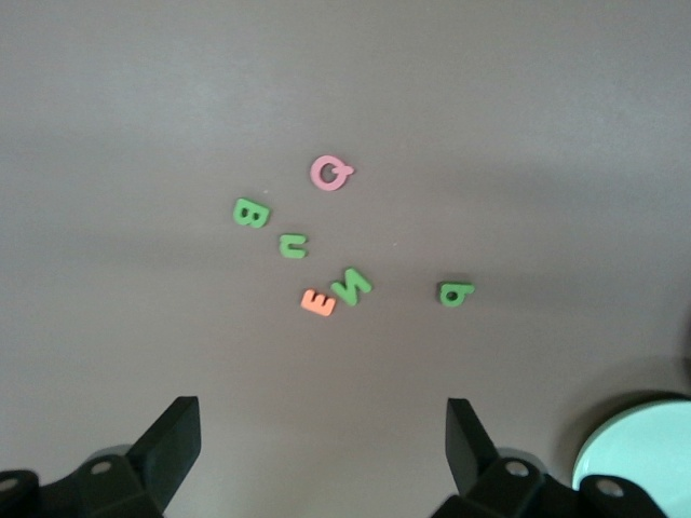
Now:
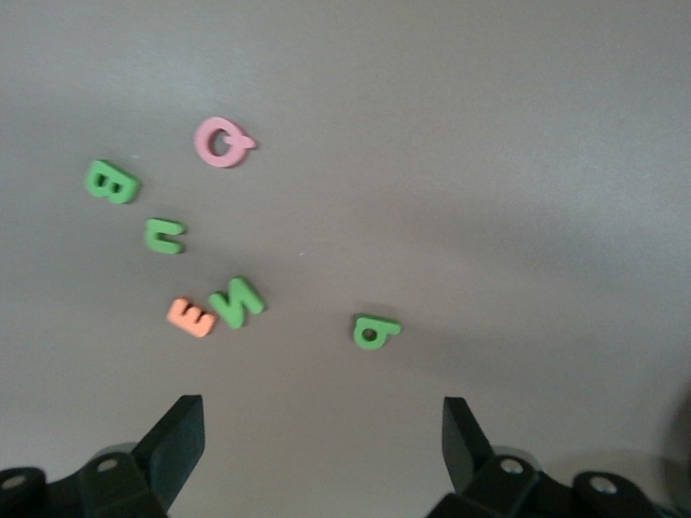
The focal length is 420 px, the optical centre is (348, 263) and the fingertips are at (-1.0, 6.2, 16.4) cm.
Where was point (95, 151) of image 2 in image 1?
[237, 192]
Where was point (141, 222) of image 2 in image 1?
[276, 238]
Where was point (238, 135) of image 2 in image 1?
[341, 166]
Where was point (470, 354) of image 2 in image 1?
[529, 299]
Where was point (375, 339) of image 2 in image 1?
[456, 298]
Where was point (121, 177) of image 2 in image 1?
[258, 208]
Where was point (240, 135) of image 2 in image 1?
[343, 165]
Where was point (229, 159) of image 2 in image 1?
[336, 183]
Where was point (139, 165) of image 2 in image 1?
[269, 197]
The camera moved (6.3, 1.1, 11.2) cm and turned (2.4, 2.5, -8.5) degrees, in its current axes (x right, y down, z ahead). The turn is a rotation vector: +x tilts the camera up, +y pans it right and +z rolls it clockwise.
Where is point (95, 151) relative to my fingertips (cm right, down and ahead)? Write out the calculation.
Match in image 1: (237, 192)
Lens distortion: small
With the camera's turn undone = (237, 192) rotated by (-2.4, -2.5, 8.5) degrees = (229, 192)
Disparity in x = 229 - 95 = 134 px
Pixels from centre = 229 - 348 = -119 px
Depth = (focal length * move right - pixels from centre * move ahead) / disparity = (420 * 6.3 - (-119) * 11.2) / 134 = (2646 - (-1332.8)) / 134 = 3978.8 / 134 = 29.7 cm
Right of the camera ≈ -18.1 cm
Down from the camera ≈ -8.0 cm
From the fingertips = (right, down, depth) - fingertips = (-18.1, -8.0, 29.7) - (-1.0, 6.2, 16.4) = (-17.1, -14.2, 13.3) cm
Would closing now pinch that exact spot? no
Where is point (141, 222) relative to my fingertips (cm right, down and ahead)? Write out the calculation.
Match in image 1: (276, 238)
Lens distortion: small
With the camera's turn undone = (276, 238) rotated by (-2.4, -2.5, 8.5) degrees = (260, 244)
Disparity in x = 260 - 141 = 119 px
Pixels from centre = 260 - 348 = -88 px
Depth = (focal length * move right - pixels from centre * move ahead) / disparity = (420 * 6.3 - (-88) * 11.2) / 119 = (2646 - (-985.6)) / 119 = 3631.6 / 119 = 30.5 cm
Right of the camera = (x - centre x) * depth / focal length = (141 - 348) * 30.5 / 420 = -15.0 cm
Down from the camera = (y - centre y) * depth / focal length = (222 - 263) * 30.5 / 420 = -3.0 cm
From the fingertips = (right, down, depth) - fingertips = (-15.0, -3.0, 30.5) - (-1.0, 6.2, 16.4) = (-14.0, -9.2, 14.1) cm
Would closing now pinch that exact spot? no
